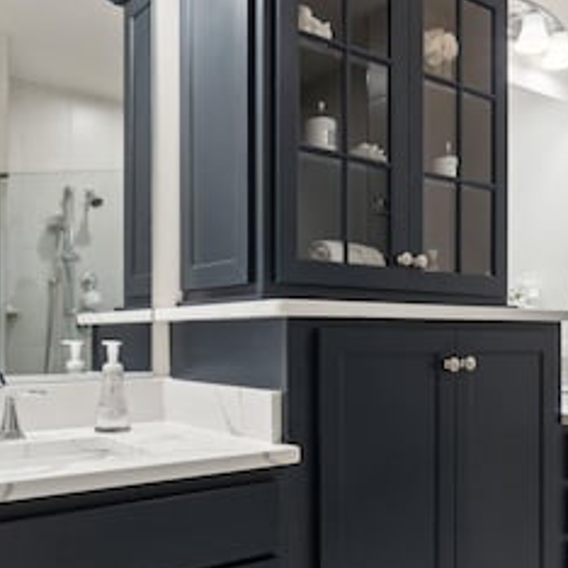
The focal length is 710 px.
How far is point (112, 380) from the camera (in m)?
1.62
